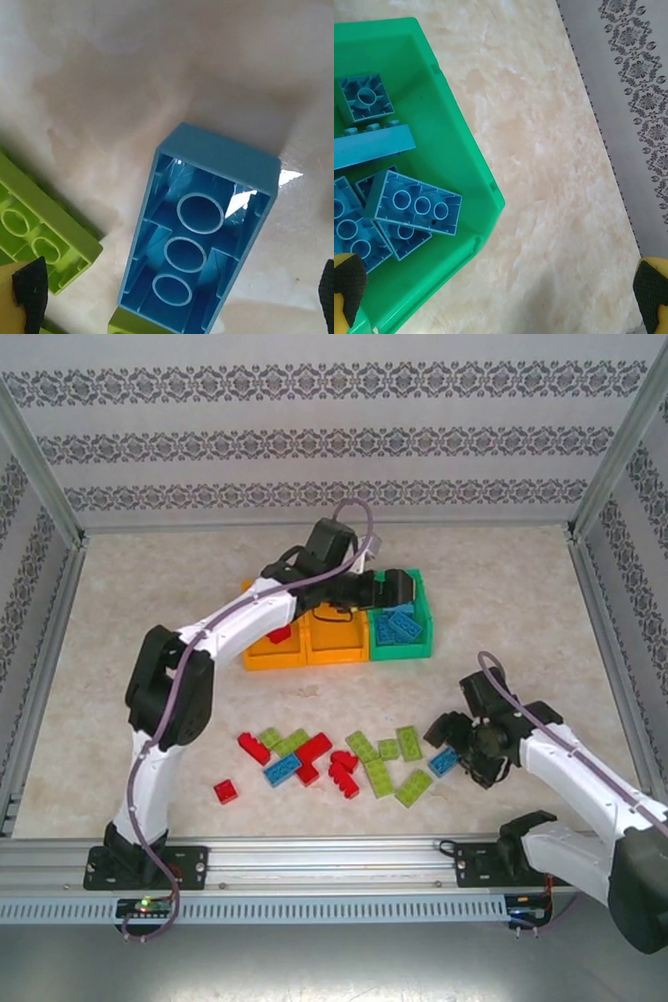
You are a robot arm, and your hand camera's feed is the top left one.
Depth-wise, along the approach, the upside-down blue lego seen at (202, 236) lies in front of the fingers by 0.015 m.
